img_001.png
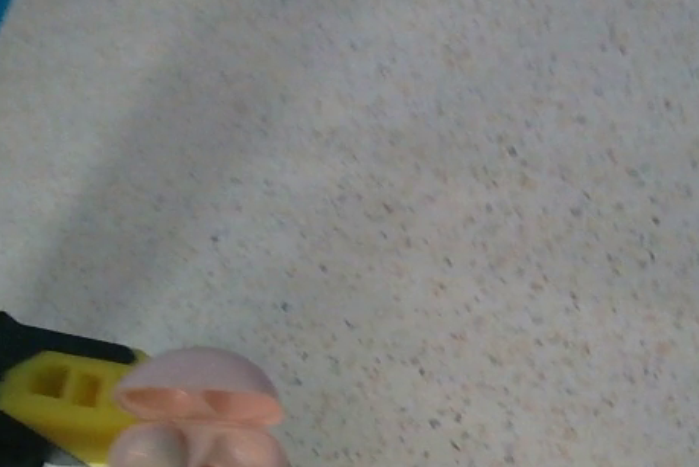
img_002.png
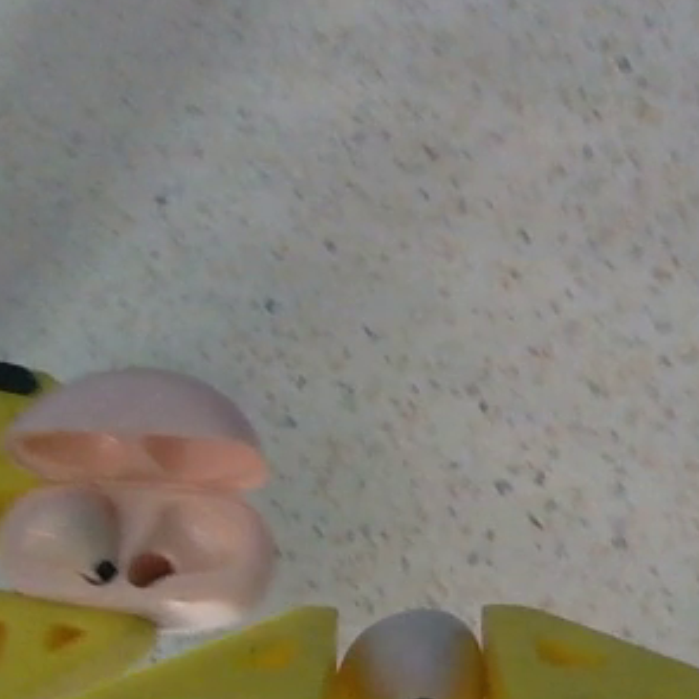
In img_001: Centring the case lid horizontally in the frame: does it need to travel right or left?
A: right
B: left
A: right

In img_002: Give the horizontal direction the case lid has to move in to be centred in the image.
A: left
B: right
B: right

